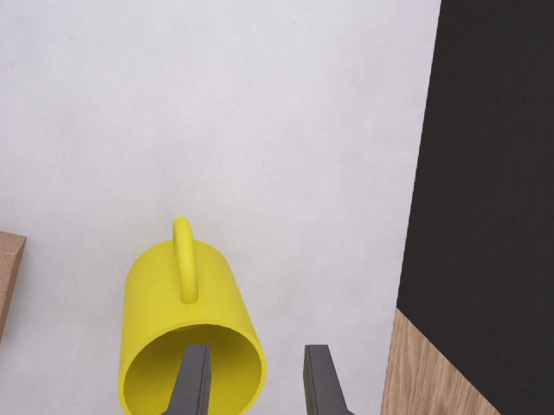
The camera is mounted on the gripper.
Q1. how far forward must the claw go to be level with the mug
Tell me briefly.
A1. 84 mm forward.

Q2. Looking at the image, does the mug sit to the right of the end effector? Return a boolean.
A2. false

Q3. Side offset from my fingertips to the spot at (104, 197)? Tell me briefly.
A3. Should be 106 mm left.

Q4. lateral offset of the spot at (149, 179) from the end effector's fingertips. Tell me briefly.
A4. 76 mm left.

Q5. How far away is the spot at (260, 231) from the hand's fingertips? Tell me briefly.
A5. Close to 203 mm.

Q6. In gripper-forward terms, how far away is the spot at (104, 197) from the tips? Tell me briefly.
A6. Estimated 167 mm.

